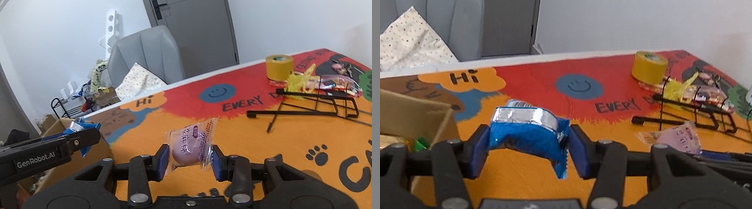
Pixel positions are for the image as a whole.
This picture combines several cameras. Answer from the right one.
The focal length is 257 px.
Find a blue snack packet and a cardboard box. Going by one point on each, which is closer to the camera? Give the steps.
Blue snack packet: pixel (528, 135), depth ~ 14.3 cm
Cardboard box: pixel (396, 111), depth ~ 24.7 cm
Compare the depths: 14.3 < 24.7
Closer: blue snack packet
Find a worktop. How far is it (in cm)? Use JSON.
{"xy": [566, 190], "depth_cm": 28.3}
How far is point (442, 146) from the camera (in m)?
0.10
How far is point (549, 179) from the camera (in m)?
0.30
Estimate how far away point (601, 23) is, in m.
1.35
